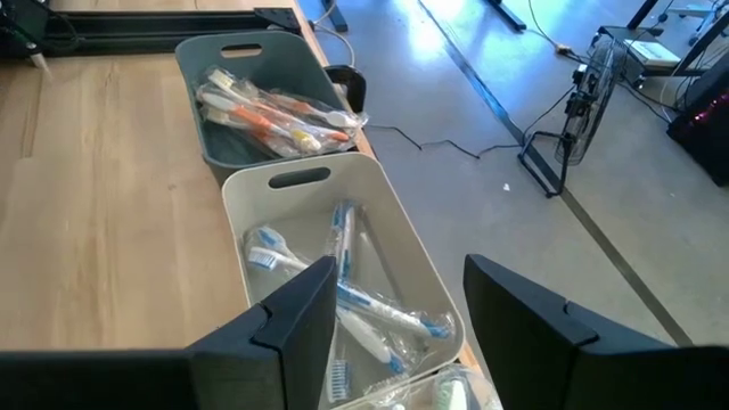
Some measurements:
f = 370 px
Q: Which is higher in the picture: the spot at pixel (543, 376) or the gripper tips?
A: The gripper tips are higher in the picture.
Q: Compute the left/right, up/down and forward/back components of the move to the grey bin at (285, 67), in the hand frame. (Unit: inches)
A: The grey bin at (285, 67) is 4.6in left, 2.2in up and 15.1in forward.
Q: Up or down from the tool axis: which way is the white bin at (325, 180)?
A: In the end effector's frame, pointing straight at the white bin at (325, 180) requires the gripper to move down.
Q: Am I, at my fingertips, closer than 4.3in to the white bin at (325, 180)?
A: no
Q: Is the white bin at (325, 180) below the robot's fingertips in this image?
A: No.
